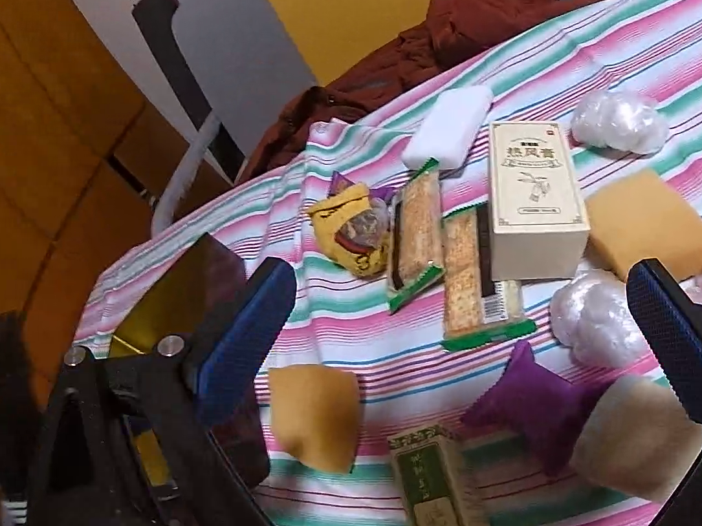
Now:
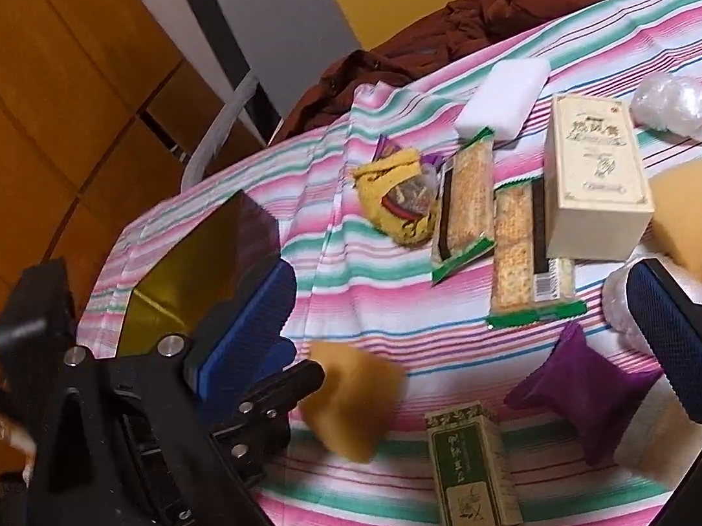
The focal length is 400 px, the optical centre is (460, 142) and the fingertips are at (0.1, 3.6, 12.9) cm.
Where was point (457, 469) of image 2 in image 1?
[421, 487]
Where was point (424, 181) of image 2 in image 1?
[374, 215]
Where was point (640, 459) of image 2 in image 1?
[596, 469]
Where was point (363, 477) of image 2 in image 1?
[338, 501]
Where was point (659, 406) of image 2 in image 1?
[608, 416]
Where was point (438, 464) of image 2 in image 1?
[404, 483]
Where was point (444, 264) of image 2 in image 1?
[398, 293]
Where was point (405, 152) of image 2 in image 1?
[355, 188]
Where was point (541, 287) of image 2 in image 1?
[489, 309]
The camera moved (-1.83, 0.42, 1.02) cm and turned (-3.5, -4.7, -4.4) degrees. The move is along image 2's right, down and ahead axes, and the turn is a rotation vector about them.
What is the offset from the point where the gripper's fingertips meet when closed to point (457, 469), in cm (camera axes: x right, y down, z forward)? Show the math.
Same point in image 1: (421, 487)
Lens distortion: too large to triangulate
Depth ≈ 14.0 cm
Right of the camera ≈ -0.1 cm
Down from the camera ≈ 15.4 cm
From the fingertips = (right, down, depth) − fingertips = (-0.1, 15.4, 14.0) − (0.1, 3.6, 12.9) = (-0.2, 11.8, 1.1) cm
Is that point where the fingertips would close? no
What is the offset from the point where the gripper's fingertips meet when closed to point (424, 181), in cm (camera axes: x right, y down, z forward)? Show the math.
Same point in image 1: (374, 215)
Lens distortion: too large to triangulate
Depth ≈ 29.1 cm
Right of the camera = (x − centre x) × depth ÷ focal length = (424 − 460) × 29.1 ÷ 400 = -2.6 cm
Down from the camera = (y − centre y) × depth ÷ focal length = (181 − 142) × 29.1 ÷ 400 = 2.8 cm
From the fingertips = (right, down, depth) − fingertips = (-2.6, 2.8, 29.1) − (0.1, 3.6, 12.9) = (-2.7, -0.8, 16.2) cm
Is that point where the fingertips would close? no
